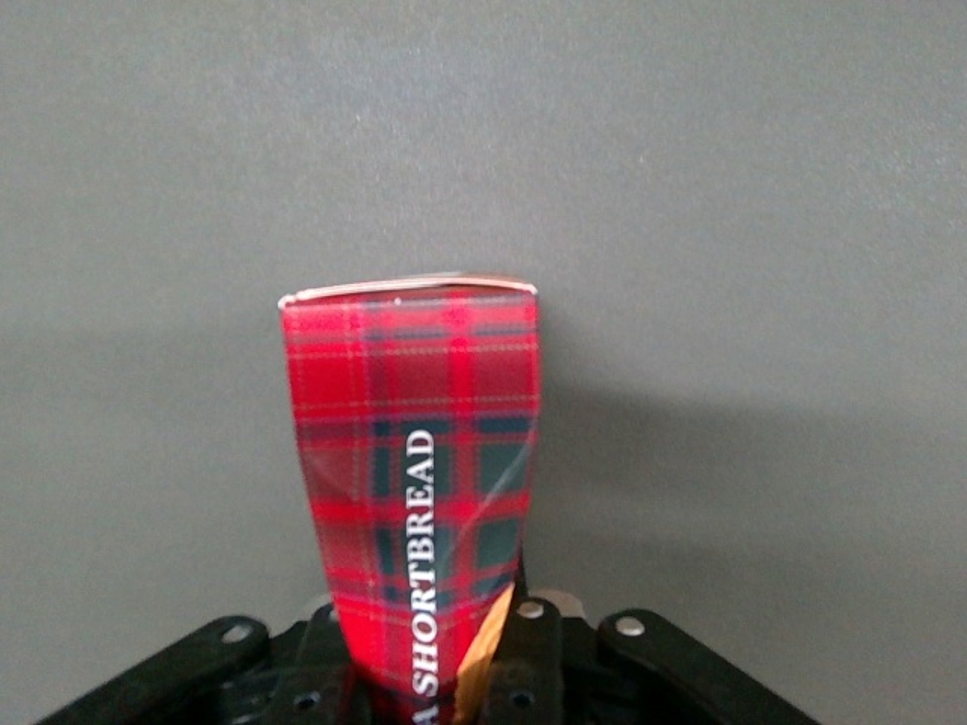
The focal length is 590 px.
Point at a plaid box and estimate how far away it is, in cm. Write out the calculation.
Pixel: (420, 358)
Endpoints: (405, 280), (454, 688)
Span in the image = √((454 - 405)² + (688 - 280)²) = 411 px
Physical span ≈ 7.0 cm
Distance = focal length · physical span / span in the image = 590 · 7.0 / 411 = 10.0 cm
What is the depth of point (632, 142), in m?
0.19
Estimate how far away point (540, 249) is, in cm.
19.4
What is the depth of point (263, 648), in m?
0.11
